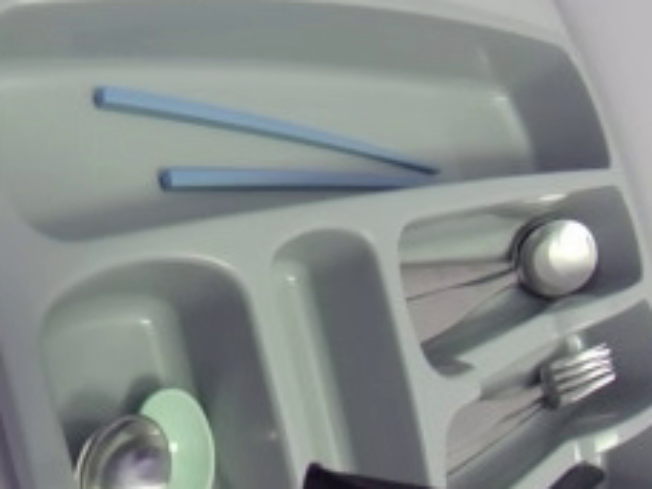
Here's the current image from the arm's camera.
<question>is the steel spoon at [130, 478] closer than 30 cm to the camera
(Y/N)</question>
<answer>Y</answer>
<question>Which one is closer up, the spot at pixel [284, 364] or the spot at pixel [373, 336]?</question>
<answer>spot at pixel [284, 364]</answer>
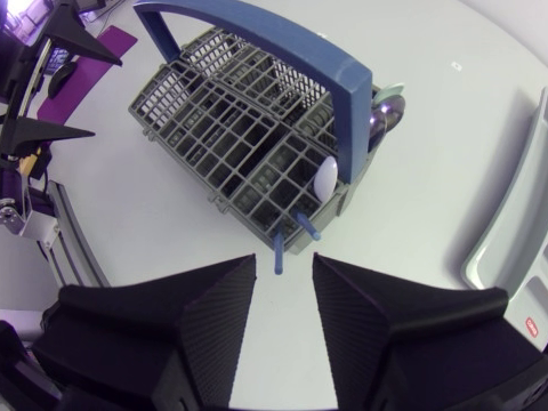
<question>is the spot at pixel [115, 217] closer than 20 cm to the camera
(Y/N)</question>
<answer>N</answer>
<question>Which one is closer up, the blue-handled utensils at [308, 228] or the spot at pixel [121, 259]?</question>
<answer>blue-handled utensils at [308, 228]</answer>
